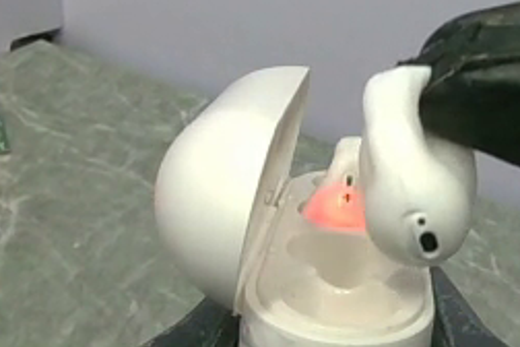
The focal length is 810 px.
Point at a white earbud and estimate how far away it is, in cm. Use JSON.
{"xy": [419, 178], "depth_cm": 9.3}
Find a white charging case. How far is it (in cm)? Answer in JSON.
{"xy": [333, 312], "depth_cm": 9.4}
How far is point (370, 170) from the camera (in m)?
0.096
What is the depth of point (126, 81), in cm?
86.0
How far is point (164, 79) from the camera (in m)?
0.924
